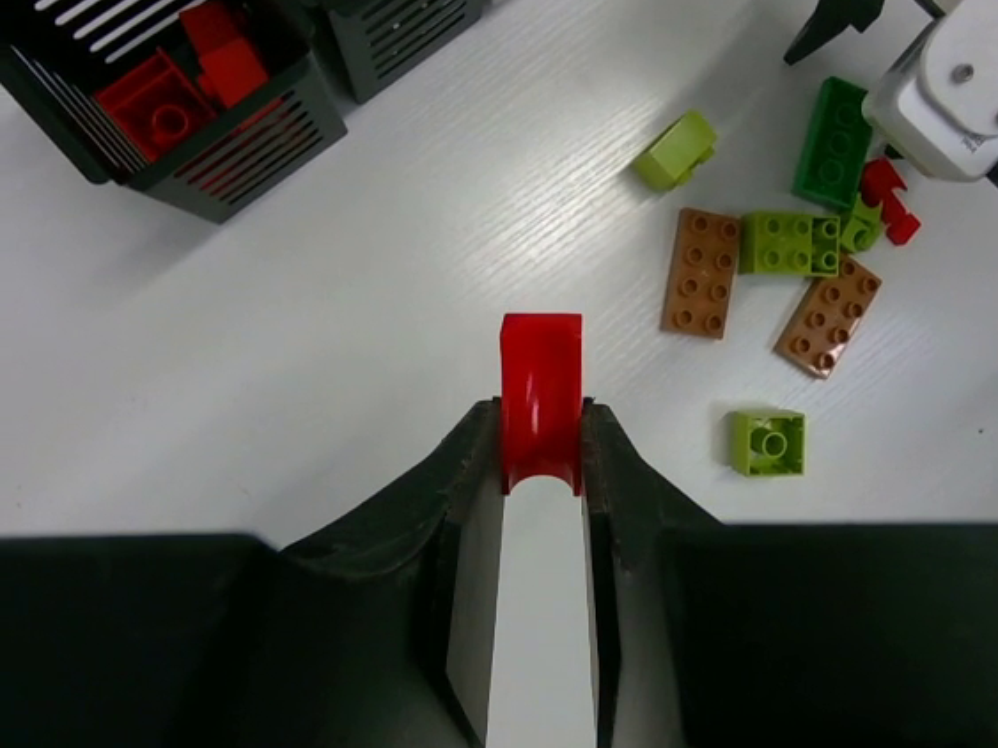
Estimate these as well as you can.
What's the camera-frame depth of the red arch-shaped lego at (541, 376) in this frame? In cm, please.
14 cm
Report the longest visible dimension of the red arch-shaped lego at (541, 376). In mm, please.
31 mm
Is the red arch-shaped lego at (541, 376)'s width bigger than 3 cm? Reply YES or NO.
NO
